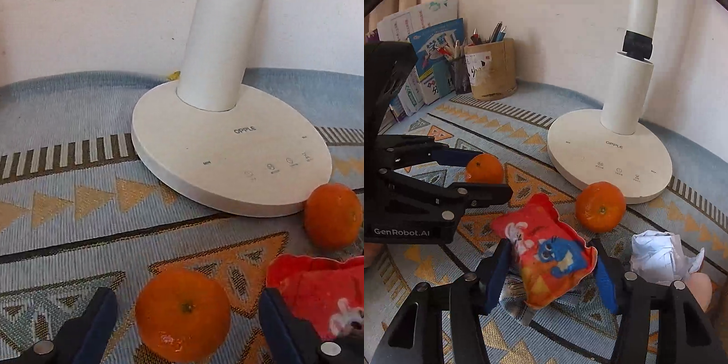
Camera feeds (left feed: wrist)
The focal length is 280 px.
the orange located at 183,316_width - 1.5 inches
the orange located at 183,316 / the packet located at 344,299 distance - 3.0 inches
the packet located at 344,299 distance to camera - 4.4 inches
